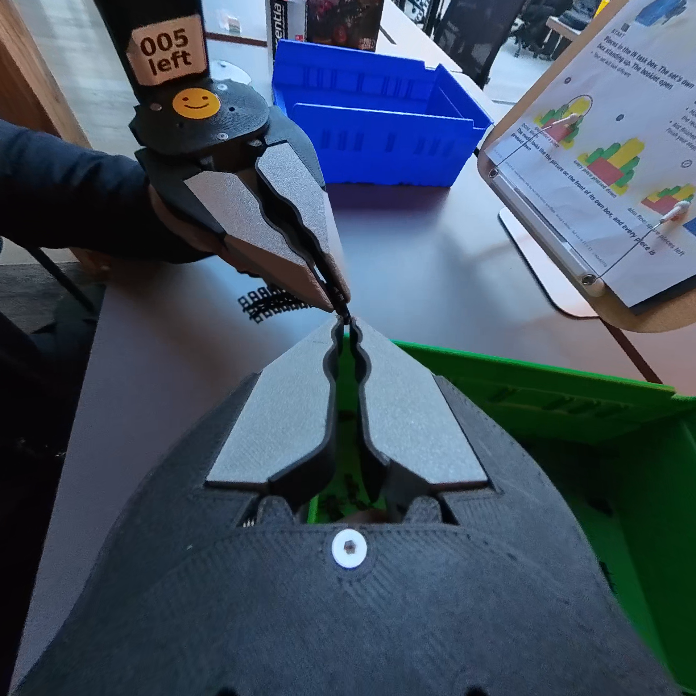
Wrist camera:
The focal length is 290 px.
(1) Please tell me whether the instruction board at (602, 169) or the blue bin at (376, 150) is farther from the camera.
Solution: blue bin
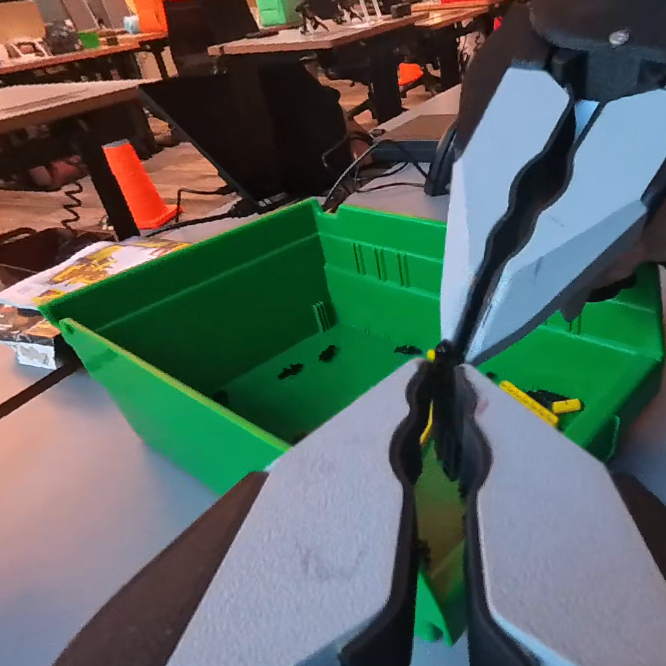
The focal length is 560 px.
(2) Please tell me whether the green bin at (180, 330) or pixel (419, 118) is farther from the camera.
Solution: pixel (419, 118)
